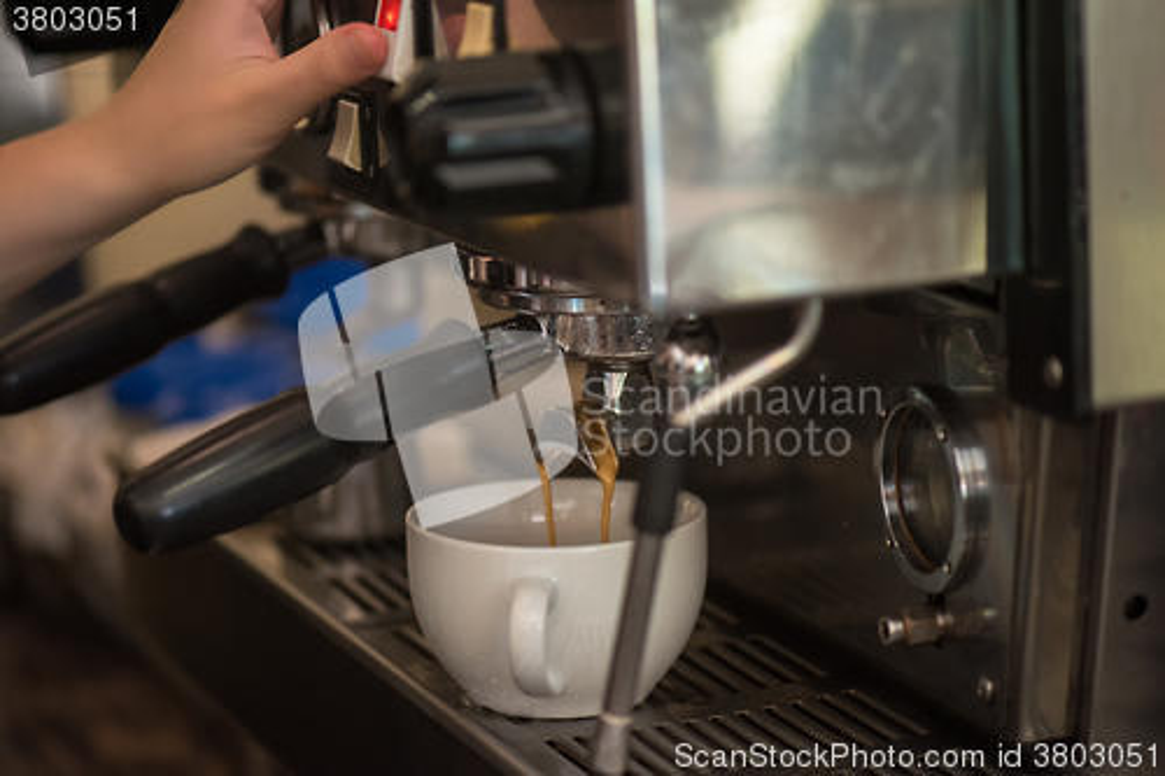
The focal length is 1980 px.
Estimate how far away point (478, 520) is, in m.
0.692
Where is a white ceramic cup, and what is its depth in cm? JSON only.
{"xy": [548, 597], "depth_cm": 62.1}
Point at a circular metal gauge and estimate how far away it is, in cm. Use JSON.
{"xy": [930, 485], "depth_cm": 61.9}
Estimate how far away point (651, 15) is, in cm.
48.4
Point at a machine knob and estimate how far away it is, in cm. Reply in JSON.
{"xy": [511, 133], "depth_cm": 49.0}
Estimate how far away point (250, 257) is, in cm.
85.8
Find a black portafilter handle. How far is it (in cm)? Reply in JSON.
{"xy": [234, 476], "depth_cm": 62.8}
